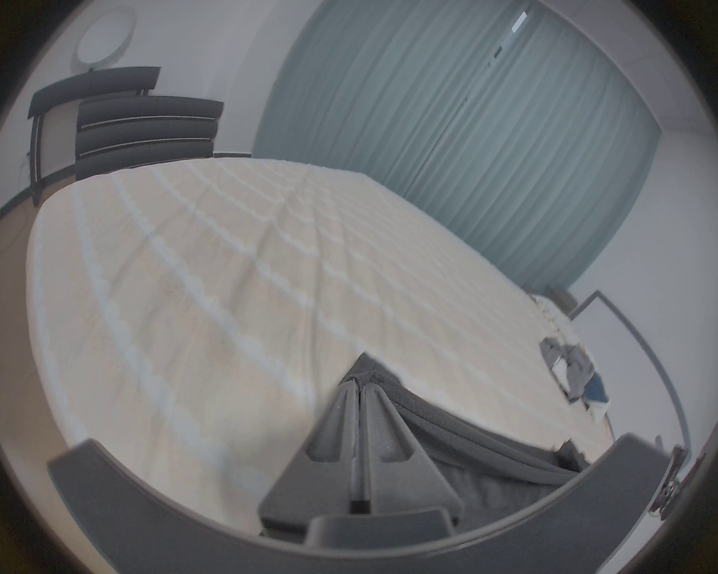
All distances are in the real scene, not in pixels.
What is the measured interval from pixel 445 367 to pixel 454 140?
1.649 meters

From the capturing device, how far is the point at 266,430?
104 millimetres

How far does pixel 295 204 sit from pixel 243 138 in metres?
2.311

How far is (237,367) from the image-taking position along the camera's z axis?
0.125 metres

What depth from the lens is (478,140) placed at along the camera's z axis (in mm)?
1090

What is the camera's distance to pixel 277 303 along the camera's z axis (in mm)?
185

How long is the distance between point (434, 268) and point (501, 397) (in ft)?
1.042

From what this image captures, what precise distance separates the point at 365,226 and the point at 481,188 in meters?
1.368

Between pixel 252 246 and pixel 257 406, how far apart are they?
18.0 centimetres

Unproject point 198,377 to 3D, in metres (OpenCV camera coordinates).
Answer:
(-0.111, 0.063, 0.104)

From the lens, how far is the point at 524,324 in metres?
0.560

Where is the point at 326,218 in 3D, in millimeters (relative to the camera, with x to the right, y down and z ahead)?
(-66, -140, 379)

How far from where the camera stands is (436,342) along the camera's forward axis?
10.16 inches

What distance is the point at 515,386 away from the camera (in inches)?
10.62

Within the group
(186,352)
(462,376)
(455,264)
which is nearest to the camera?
(186,352)

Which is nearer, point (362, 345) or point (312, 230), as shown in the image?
point (362, 345)

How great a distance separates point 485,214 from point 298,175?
1441mm

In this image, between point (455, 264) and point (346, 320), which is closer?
point (346, 320)

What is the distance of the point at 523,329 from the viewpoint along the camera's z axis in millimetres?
517

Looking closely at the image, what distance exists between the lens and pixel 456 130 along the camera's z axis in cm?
111.8

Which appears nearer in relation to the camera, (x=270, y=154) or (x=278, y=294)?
(x=278, y=294)

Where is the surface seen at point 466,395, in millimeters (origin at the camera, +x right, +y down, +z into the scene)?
(137, 138, 208)

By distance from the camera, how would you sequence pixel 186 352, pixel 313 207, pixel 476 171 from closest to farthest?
pixel 186 352
pixel 313 207
pixel 476 171
